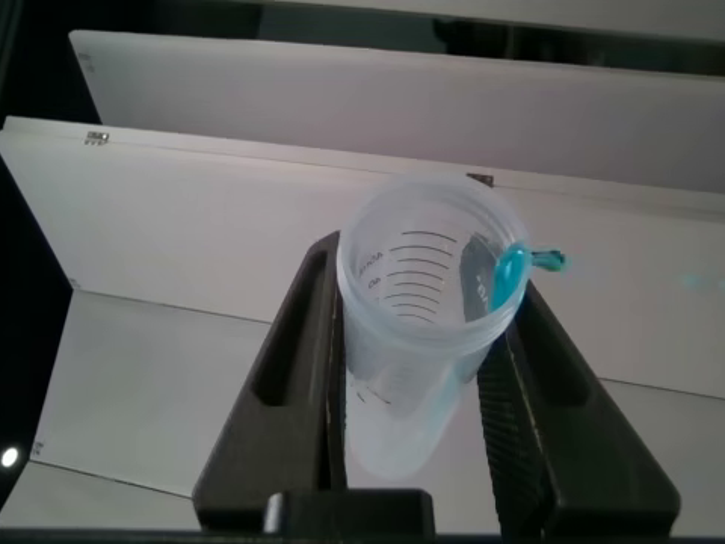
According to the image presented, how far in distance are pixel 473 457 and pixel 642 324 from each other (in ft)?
1.374

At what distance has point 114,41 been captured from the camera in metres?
1.034

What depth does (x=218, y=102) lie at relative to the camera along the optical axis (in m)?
1.062

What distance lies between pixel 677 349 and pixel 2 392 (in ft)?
7.910

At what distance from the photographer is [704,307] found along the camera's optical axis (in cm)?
83.8

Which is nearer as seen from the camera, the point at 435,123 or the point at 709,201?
the point at 709,201

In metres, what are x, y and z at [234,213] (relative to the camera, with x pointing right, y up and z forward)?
(-0.249, 0.114, 0.949)

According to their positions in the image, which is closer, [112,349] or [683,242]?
[683,242]

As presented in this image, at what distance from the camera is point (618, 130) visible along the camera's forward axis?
0.931m

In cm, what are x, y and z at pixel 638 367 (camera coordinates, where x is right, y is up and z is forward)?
(54.2, -18.9, 96.0)

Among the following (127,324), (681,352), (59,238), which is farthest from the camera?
(127,324)

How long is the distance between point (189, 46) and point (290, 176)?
41.5 centimetres

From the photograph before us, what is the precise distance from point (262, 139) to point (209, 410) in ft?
2.088

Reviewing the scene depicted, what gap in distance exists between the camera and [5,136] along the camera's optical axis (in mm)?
972

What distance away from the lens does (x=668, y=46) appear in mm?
1260

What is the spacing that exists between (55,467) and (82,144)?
774 mm

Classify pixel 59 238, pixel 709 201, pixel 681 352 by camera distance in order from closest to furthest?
pixel 709 201 < pixel 681 352 < pixel 59 238

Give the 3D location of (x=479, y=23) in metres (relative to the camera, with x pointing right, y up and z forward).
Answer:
(0.316, 0.672, 1.314)

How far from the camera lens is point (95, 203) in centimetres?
102.5

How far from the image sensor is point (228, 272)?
3.505 ft

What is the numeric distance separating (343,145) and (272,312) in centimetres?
40.5

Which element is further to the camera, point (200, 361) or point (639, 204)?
point (200, 361)

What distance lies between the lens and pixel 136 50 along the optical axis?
1039 millimetres
